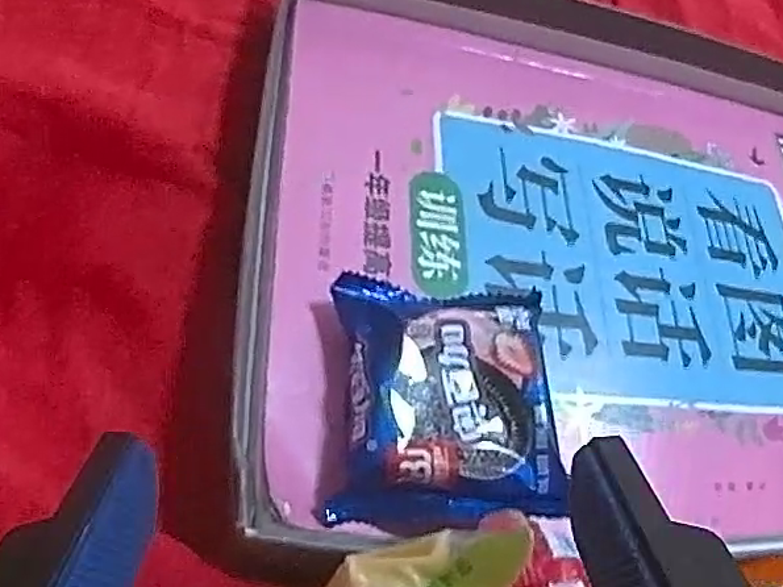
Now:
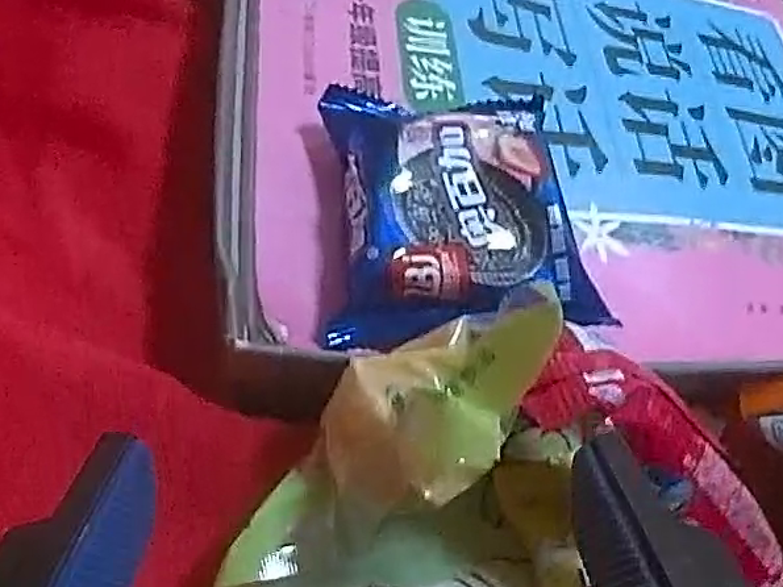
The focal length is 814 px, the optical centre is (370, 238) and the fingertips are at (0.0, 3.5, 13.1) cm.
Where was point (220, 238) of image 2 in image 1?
[236, 434]
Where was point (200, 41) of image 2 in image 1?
[224, 215]
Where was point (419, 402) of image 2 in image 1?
out of view
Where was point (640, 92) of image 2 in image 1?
[635, 272]
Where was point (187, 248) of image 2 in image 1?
[202, 426]
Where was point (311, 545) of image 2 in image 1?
out of view
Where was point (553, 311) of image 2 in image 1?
[527, 543]
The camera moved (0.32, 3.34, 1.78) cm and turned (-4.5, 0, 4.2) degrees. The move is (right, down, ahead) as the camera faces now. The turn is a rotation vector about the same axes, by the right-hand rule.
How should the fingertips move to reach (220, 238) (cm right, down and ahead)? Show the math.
Same point in image 1: (236, 434)
Lens distortion: small
With the camera's turn undone = (236, 434) rotated by (4.5, 0, -4.2) degrees = (250, 377)
Disparity in y = 377 - 238 = 139 px
Pixels from centre = 377 - 238 = 139 px
Depth = (focal length * move down - pixels from centre * move ahead) / disparity = (814 * 3.34 - 139 * 1.78) / 139 = (2718.76 - 247.42) / 139 = 2471.34 / 139 = 17.8 cm
Right of the camera = (x - centre x) * depth / focal length = (220 - 370) * 17.8 / 814 = -3.3 cm
Down from the camera = (y - centre y) * depth / focal length = (238 - 238) * 17.8 / 814 = 0.0 cm
From the fingertips = (right, down, depth) - fingertips = (-3.3, 0.0, 17.8) - (0.0, 3.5, 13.1) = (-3.3, -3.5, 4.7) cm
Would closing now pinch that exact spot? no
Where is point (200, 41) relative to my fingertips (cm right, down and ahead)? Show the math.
Same point in image 1: (224, 215)
Lens distortion: small
With the camera's turn undone = (224, 215) rotated by (4.5, 0, -4.2) degrees = (220, 162)
Disparity in y = 162 - 41 = 121 px
Pixels from centre = 162 - 238 = -76 px
Depth = (focal length * move down - pixels from centre * move ahead) / disparity = (814 * 3.34 - (-76) * 1.78) / 121 = (2718.76 - (-135.28)) / 121 = 2854.04 / 121 = 23.6 cm
Right of the camera ~ -5.1 cm
Down from the camera ~ -5.9 cm
From the fingertips = (right, down, depth) - fingertips = (-5.1, -5.9, 23.6) - (0.0, 3.5, 13.1) = (-5.1, -9.4, 10.5) cm
Would closing now pinch that exact spot? no
